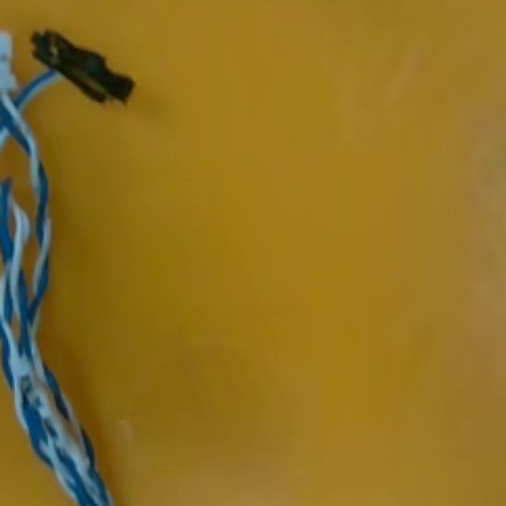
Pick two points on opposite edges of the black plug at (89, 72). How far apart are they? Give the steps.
True size ~ 1.6 cm
Opposite edges: (36, 34), (126, 99)
Size in the image = sqrt((126 - 36)**2 + (99 - 34)**2) = 111 px
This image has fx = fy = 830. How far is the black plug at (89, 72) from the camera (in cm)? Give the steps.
Depth = focal length * true size / size in the image = 830 * 1.6 / 111 = 12.0 cm
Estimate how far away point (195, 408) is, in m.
0.14
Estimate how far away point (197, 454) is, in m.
0.14
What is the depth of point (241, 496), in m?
0.15
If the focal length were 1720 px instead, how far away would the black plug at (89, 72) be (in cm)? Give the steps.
Depth = focal length * true size / size in the image = 1720 * 1.6 / 111 = 24.8 cm
